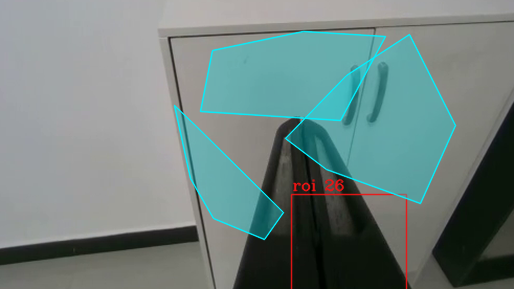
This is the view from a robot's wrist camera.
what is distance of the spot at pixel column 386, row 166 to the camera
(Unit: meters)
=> 0.439
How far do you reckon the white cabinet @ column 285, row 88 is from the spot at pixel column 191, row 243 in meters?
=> 0.574
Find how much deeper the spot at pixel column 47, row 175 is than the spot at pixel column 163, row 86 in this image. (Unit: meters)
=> 0.085
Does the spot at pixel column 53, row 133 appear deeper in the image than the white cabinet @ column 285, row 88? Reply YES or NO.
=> YES.
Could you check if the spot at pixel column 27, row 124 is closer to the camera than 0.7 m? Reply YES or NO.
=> YES.
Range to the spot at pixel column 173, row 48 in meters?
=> 0.293
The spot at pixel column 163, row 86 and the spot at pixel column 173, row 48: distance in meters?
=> 0.279
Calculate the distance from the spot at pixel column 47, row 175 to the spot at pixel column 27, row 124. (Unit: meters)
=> 0.115
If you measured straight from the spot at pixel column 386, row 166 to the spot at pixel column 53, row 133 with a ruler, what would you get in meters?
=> 0.530
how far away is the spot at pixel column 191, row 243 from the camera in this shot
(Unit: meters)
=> 0.804
